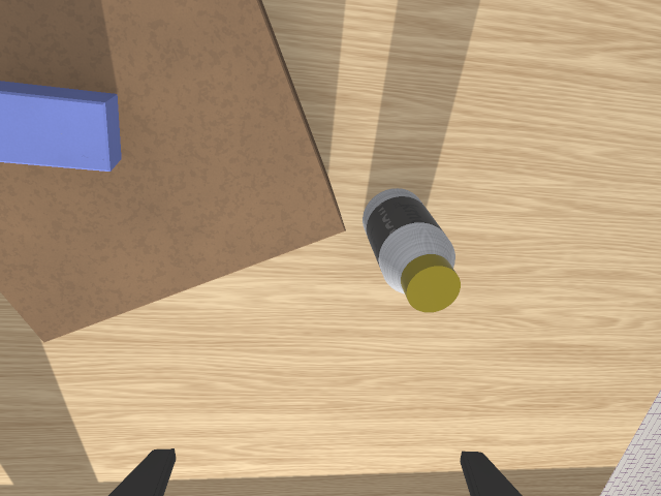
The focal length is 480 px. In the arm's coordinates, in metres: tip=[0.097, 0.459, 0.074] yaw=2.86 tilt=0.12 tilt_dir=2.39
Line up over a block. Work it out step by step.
Block: at (59, 127)
Going straight down, the gripper lands at: (295, 246)
Gap right in the image ≈ -0.092 m
Gap up in the image ≈ 0.067 m
Image right, in the arm's axes = (cos(yaw), sin(yaw)) = (cos(2.86), sin(2.86)) = (-0.961, 0.278)
Image up, in the arm's axes = (-sin(yaw), cos(yaw)) = (-0.278, -0.961)
Move = gap right × image right + gap up × image up = -0.092 × (-0.961, 0.278) + 0.067 × (-0.278, -0.961) = (0.070, -0.090) m
New position = tip + move = (0.097, 0.459) + (0.070, -0.090) = (0.167, 0.369) m
Length of the move = √(0.070² + (-0.090)²) = 0.114 m
Lined up before moving (within 0.02 m)? 0.114 ≥ 0.02, so no
